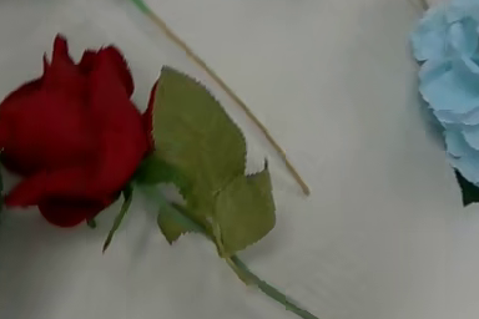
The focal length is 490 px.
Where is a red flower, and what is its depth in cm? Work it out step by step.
Pixel: (74, 131)
Edge pixels: (12, 206), (128, 67)
Apparent size = √((128 − 12)² + (206 − 67)²) = 181 px
Real size ≈ 8.3 cm
Depth = focal length × real size / apparent size = 490 × 8.3 / 181 = 22.5 cm
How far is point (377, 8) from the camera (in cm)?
37.2
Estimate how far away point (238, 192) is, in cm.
24.0
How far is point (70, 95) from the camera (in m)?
0.21
